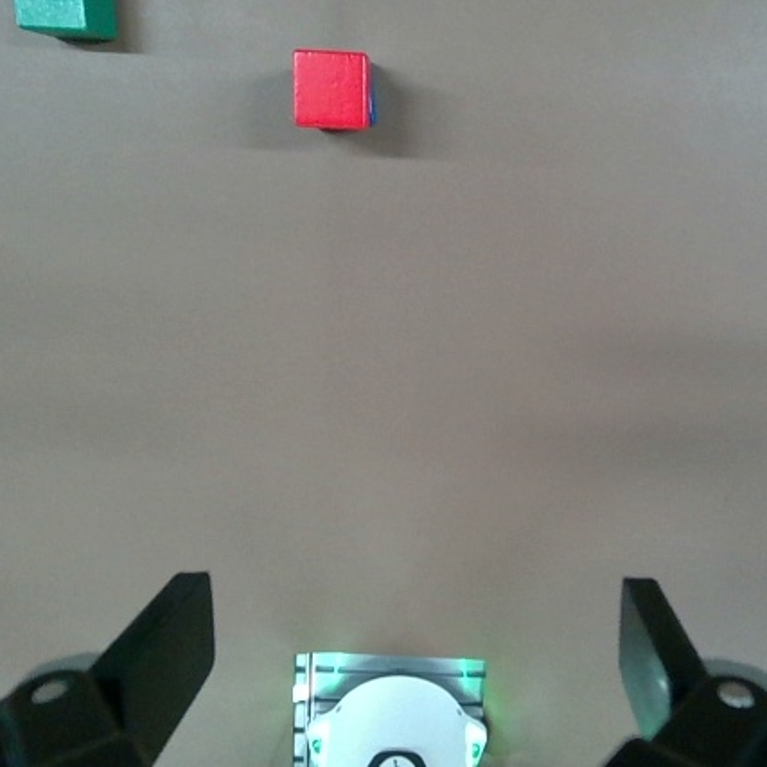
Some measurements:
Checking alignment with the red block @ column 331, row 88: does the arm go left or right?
left
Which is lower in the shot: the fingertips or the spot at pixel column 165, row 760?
the spot at pixel column 165, row 760
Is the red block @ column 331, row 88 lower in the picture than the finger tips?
no
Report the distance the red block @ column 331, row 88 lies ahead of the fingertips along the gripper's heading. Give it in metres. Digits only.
0.338
